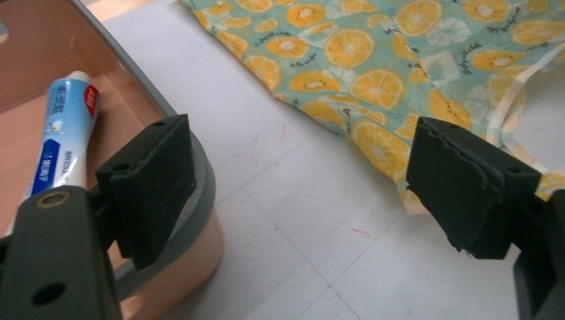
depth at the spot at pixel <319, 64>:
281 millimeters
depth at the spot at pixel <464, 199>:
78 millimeters
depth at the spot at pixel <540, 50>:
244 millimeters
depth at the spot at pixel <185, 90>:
275 millimeters
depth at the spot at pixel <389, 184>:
217 millimeters
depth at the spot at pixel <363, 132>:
200 millimeters
